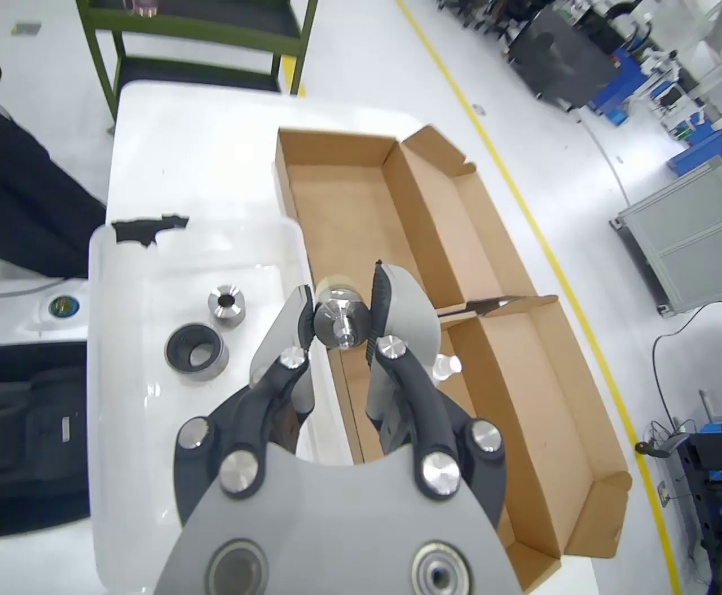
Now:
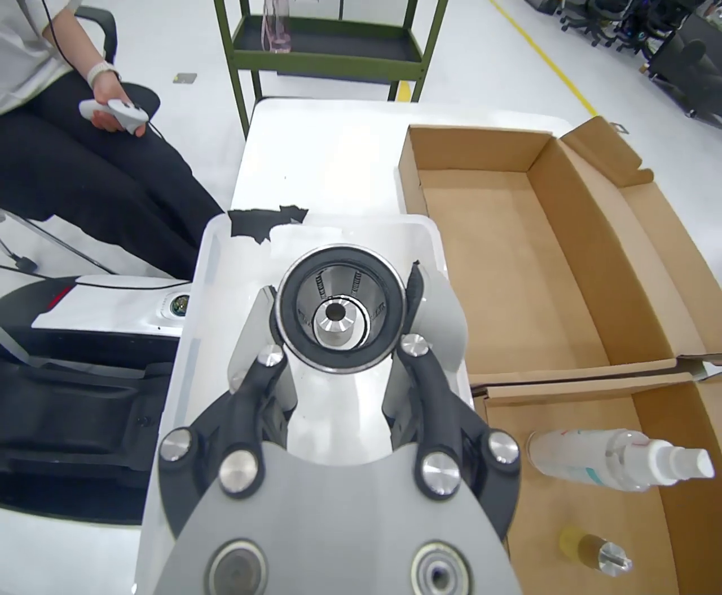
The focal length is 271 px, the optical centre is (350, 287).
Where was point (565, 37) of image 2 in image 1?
[440, 17]
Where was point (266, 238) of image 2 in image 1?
[152, 241]
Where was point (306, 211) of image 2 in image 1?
[187, 219]
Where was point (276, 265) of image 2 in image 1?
[164, 265]
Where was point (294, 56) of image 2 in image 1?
[162, 19]
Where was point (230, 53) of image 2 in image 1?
[86, 13]
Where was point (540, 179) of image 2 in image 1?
[390, 174]
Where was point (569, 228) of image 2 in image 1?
[408, 214]
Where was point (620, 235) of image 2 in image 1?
[436, 220]
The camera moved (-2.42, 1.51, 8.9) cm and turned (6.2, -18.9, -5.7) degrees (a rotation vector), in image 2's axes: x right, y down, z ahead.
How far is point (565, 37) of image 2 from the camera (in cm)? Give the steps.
Match in image 1: (440, 17)
Lens distortion: too large to triangulate
Depth ≈ 227.4 cm
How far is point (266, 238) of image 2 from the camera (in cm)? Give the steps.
Match in image 1: (152, 241)
Lens distortion: small
Corrected for the turn = (152, 241) rotated by (-6.2, 18.9, 5.7) degrees = (270, 263)
Disparity in y = 263 - 238 = 25 px
Pixels from centre = 263 - 287 = -24 px
Depth = (focal length × move down - pixels from centre × move ahead) / disparity = (271 × 1.51 - (-24) × 8.9) / 25 = (409.21 - (-213.6)) / 25 = 622.81 / 25 = 24.9 cm
